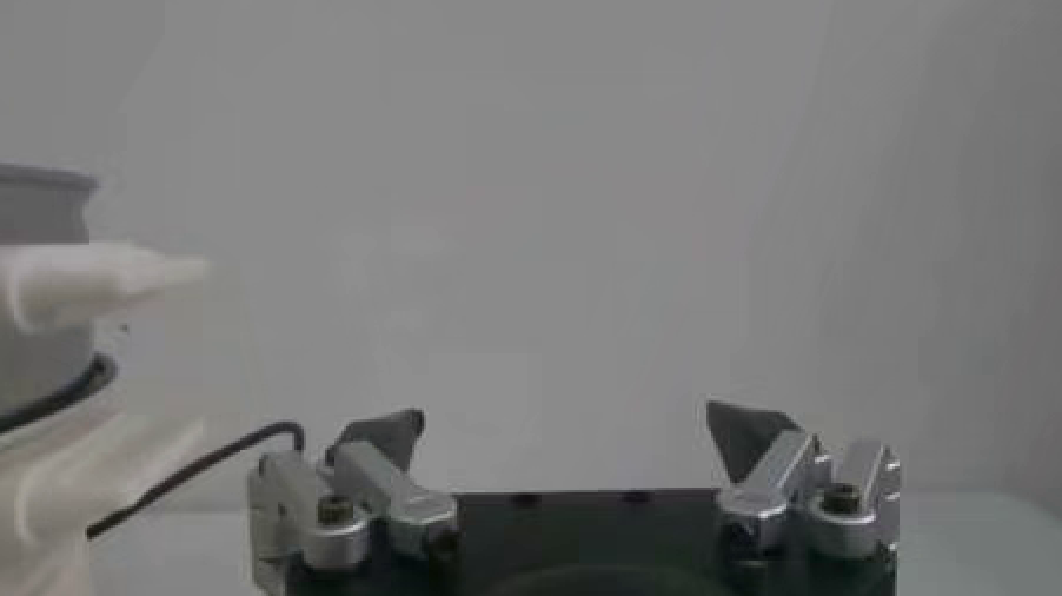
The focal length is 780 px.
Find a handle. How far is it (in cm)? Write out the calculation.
Location: (15, 288)
Opposite edges: (70, 246), (72, 326)
Size in the image = √((72 - 70)² + (326 - 246)²) = 80 px
True size ≈ 2.2 cm
Distance = focal length × true size / size in the image = 780 × 2.2 / 80 = 21.5 cm
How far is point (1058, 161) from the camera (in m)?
0.544
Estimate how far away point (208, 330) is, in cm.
51.9
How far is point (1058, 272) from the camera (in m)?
0.548
